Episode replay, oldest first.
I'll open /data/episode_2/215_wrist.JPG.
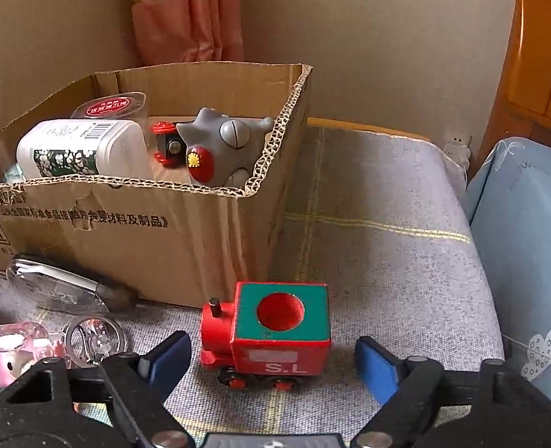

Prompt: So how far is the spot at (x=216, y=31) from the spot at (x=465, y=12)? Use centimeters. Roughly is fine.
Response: 66 cm.

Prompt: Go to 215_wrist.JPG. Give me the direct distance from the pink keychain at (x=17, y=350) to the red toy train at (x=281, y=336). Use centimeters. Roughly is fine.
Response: 13 cm.

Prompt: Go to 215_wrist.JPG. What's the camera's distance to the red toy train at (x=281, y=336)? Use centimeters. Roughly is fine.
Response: 11 cm.

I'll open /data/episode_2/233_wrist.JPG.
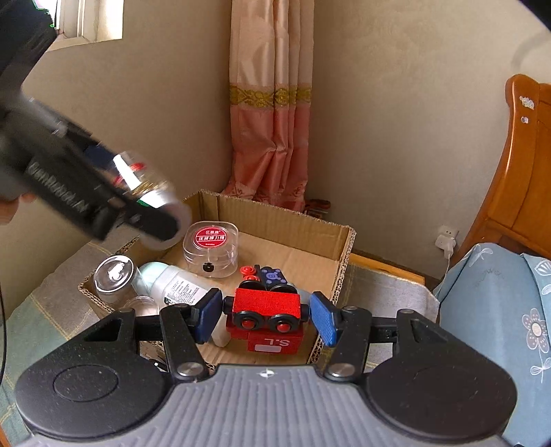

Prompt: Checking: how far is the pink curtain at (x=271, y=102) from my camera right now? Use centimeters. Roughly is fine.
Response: 62 cm.

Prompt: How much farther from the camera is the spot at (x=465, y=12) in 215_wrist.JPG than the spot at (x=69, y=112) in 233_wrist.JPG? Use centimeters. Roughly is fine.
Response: 41 cm.

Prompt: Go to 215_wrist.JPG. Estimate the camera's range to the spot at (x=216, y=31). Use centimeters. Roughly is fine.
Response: 69 cm.

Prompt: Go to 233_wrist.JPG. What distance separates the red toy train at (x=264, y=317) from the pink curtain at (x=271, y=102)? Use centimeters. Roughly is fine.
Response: 63 cm.

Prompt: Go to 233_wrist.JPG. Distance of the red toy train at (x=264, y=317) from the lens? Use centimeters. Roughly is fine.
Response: 13 cm.

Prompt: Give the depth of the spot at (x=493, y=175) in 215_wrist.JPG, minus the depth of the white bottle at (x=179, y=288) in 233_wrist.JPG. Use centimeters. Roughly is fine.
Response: 50 cm.

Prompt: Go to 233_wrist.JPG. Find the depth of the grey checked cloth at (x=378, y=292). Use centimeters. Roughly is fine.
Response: 34 cm.

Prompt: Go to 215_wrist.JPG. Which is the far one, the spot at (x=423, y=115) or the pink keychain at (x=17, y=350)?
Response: The spot at (x=423, y=115).

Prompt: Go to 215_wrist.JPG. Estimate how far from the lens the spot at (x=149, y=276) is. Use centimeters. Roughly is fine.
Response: 16 cm.

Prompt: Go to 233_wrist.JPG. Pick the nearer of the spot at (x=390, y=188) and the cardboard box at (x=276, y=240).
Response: The cardboard box at (x=276, y=240).

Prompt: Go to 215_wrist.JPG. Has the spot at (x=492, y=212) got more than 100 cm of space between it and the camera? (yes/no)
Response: No.

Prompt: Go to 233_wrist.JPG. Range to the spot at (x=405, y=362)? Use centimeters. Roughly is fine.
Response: 5 cm.

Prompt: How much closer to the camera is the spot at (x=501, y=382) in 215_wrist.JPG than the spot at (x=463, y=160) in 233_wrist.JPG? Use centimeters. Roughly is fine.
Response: 64 cm.

